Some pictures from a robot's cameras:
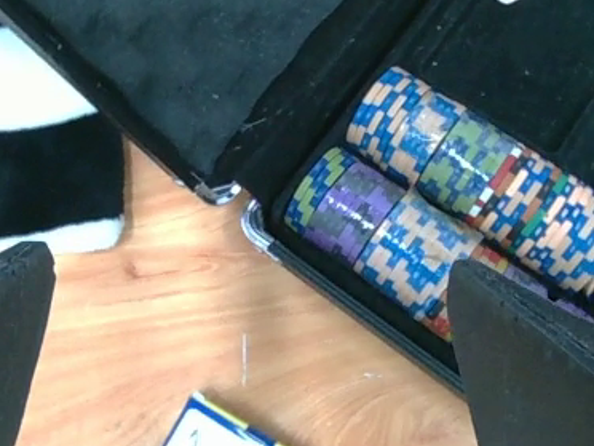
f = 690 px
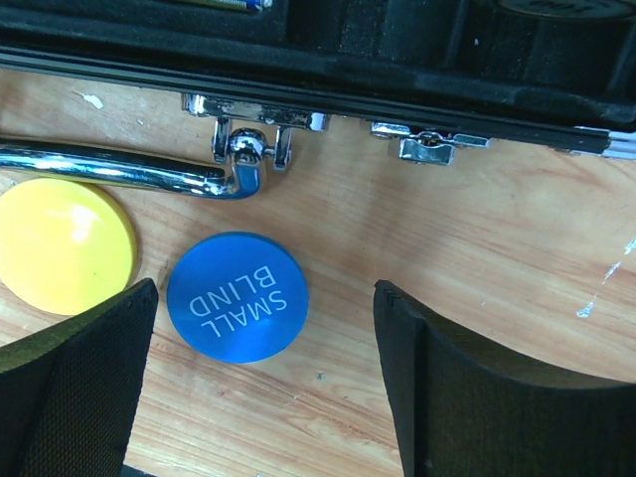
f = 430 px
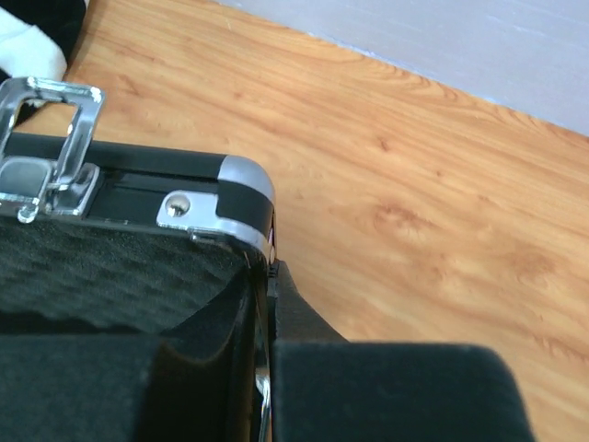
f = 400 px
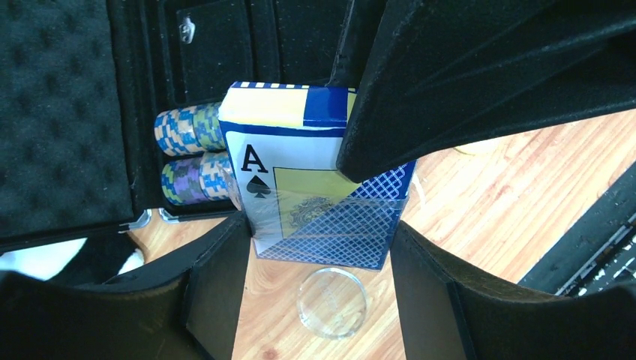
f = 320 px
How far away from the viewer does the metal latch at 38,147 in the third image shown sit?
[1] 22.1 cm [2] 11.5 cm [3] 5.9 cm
[2] 11.5 cm

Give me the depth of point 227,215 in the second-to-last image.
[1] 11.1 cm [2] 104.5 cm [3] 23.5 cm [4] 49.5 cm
[1] 11.1 cm

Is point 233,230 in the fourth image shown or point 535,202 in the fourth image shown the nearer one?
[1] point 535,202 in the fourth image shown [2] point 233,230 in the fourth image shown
[2] point 233,230 in the fourth image shown

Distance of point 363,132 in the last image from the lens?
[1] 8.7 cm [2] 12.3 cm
[1] 8.7 cm

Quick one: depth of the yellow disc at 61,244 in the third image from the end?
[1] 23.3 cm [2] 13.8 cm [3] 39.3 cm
[2] 13.8 cm

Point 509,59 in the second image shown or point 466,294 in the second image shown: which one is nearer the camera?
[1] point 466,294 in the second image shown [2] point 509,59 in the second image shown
[2] point 509,59 in the second image shown

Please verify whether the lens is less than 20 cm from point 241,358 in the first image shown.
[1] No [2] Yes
[1] No

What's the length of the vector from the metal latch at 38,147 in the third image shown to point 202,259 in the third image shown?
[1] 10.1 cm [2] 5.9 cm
[2] 5.9 cm

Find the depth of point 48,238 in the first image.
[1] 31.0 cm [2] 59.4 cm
[1] 31.0 cm

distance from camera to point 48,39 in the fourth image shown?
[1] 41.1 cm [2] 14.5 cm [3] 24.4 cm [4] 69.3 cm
[3] 24.4 cm

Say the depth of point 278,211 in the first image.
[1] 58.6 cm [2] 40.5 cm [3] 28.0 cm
[3] 28.0 cm

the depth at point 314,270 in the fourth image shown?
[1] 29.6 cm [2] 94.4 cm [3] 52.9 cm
[1] 29.6 cm

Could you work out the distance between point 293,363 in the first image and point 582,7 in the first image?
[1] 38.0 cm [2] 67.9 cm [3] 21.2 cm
[3] 21.2 cm

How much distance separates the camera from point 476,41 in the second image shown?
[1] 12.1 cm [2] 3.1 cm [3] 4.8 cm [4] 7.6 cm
[1] 12.1 cm

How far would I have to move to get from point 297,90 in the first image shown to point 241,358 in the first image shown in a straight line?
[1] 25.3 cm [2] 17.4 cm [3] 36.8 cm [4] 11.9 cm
[4] 11.9 cm

